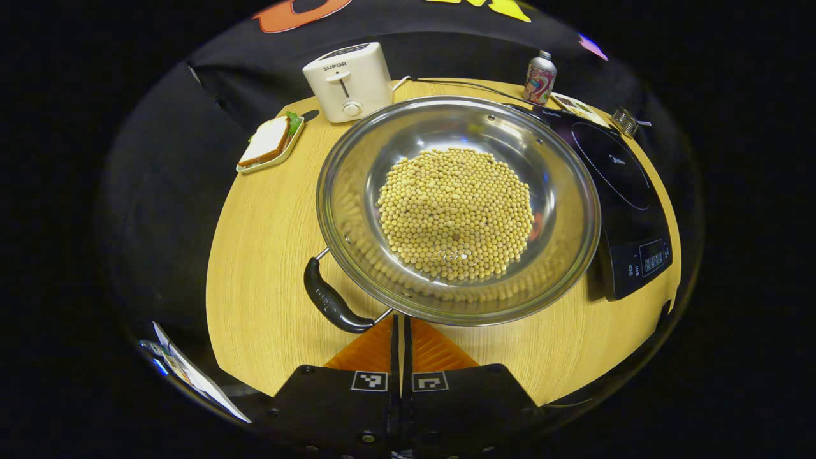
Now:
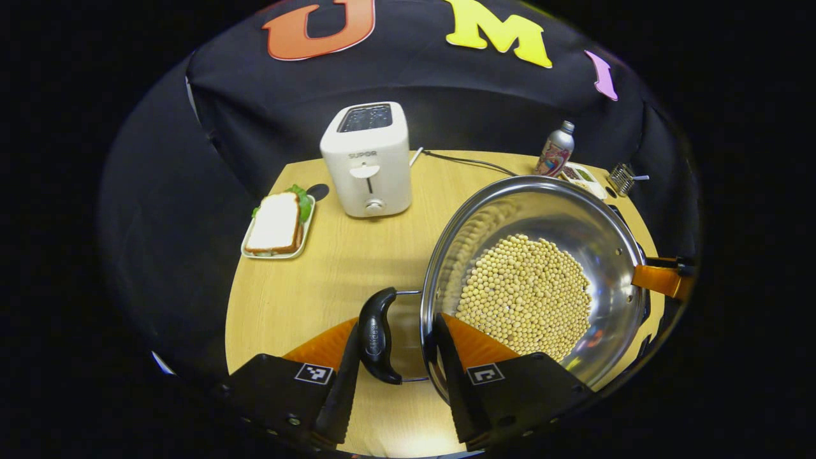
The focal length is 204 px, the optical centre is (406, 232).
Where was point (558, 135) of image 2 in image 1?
[538, 60]
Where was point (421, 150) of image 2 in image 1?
[407, 78]
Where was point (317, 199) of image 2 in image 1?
[307, 119]
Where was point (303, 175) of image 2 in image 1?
[299, 109]
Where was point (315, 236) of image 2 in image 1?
[301, 144]
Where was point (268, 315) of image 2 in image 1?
[248, 215]
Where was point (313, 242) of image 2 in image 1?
[298, 148]
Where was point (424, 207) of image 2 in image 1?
hidden
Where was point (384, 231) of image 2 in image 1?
hidden
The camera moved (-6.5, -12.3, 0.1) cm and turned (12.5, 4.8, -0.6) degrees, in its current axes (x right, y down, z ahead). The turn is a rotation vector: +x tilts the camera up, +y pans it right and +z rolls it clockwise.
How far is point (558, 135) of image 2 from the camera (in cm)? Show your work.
In image 1: (538, 60)
Lens distortion: too large to triangulate
Depth ≈ 29.2 cm
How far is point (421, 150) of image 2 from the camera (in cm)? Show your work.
In image 1: (407, 78)
Lens distortion: too large to triangulate
Depth ≈ 47.4 cm
